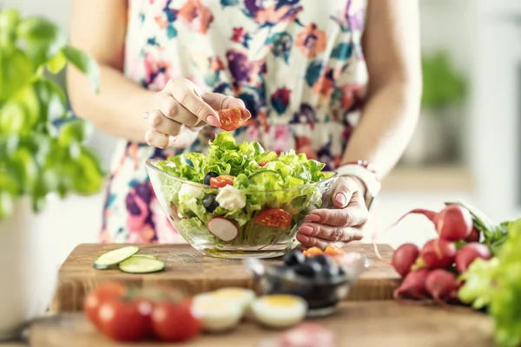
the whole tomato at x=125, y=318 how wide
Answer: Around 2.0 inches across.
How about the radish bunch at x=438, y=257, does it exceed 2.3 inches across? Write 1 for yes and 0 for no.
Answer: 1
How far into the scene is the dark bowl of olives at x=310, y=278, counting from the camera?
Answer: 45.4 inches or so.
